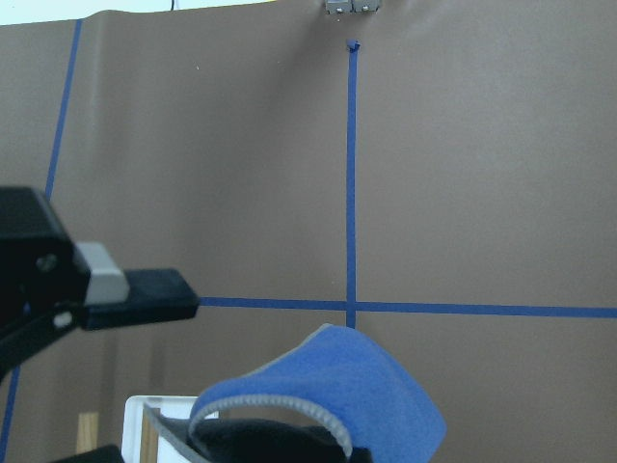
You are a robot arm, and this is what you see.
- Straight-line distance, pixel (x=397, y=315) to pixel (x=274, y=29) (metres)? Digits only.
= 0.401
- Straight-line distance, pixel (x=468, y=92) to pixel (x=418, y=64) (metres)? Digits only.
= 0.069
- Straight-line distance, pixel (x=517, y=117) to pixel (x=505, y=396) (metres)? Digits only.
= 0.307
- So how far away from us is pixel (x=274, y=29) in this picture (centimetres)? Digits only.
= 59.1
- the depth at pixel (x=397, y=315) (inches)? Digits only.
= 19.0
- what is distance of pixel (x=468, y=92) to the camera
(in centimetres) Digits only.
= 52.8
